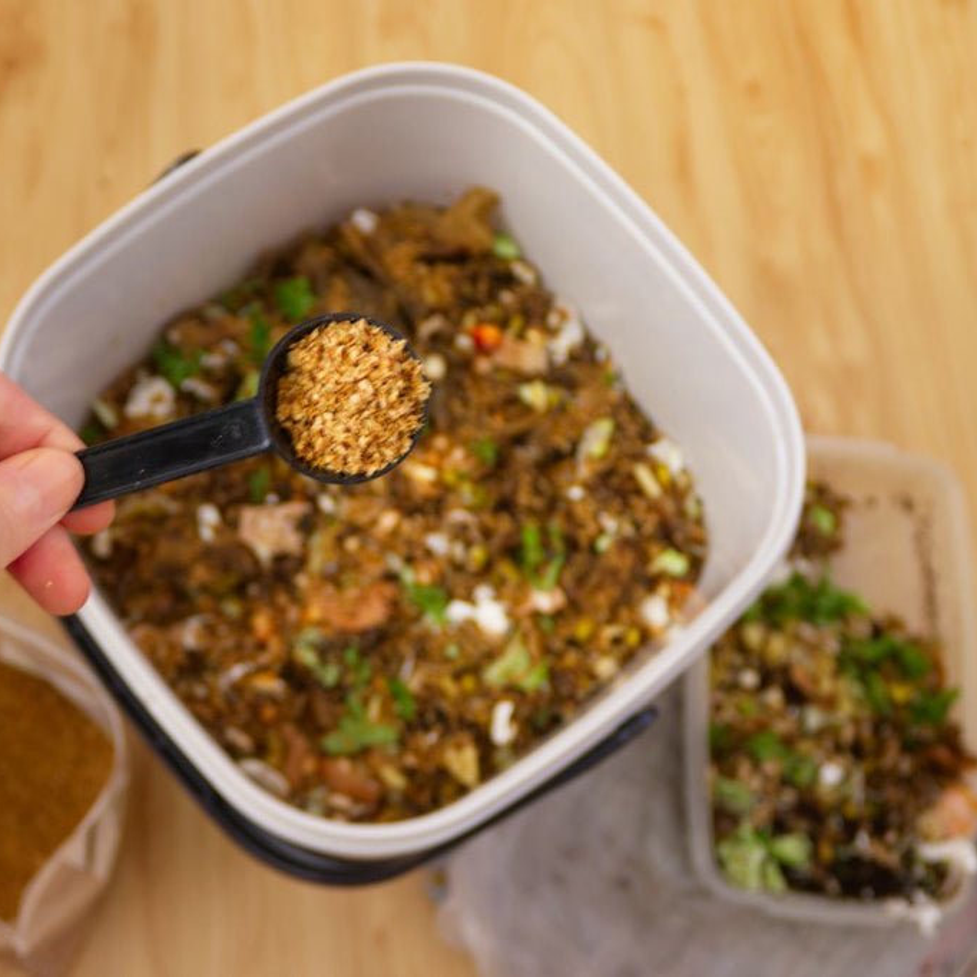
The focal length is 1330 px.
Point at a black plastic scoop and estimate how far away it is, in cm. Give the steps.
Pixel: (217, 433)
Edges: (73, 503), (416, 357)
Apparent span = sqrt((416 - 73)^2 + (503 - 357)^2) = 373 px
Real span: about 10.0 cm
Depth = focal length * real span / apparent span = 1330 * 10.0 / 373 = 35.7 cm
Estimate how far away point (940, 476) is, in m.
0.51
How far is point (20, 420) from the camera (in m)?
0.38
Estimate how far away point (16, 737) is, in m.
0.48
